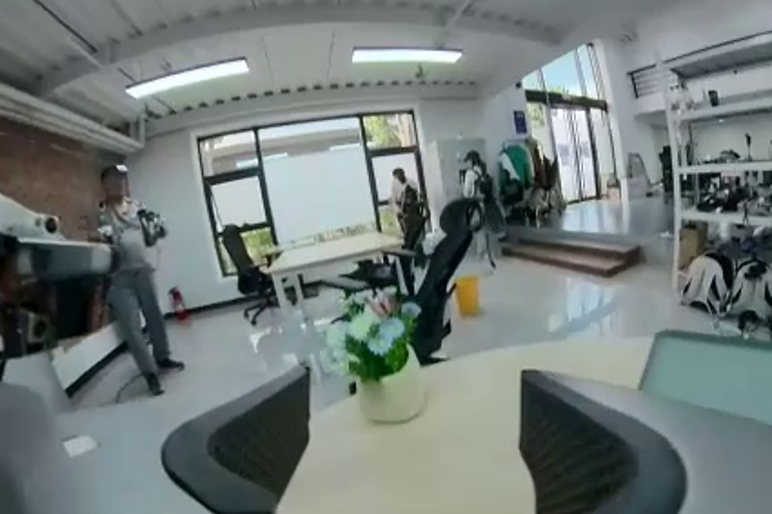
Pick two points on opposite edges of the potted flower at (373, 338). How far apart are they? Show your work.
Physical size ≈ 20.1 cm
Opposite edges: (371, 294), (379, 421)
Size in the image = √((379 - 371)² + (421 - 294)²) = 127 px
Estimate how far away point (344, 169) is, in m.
4.268
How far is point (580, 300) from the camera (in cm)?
212.6
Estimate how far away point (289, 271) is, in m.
1.807
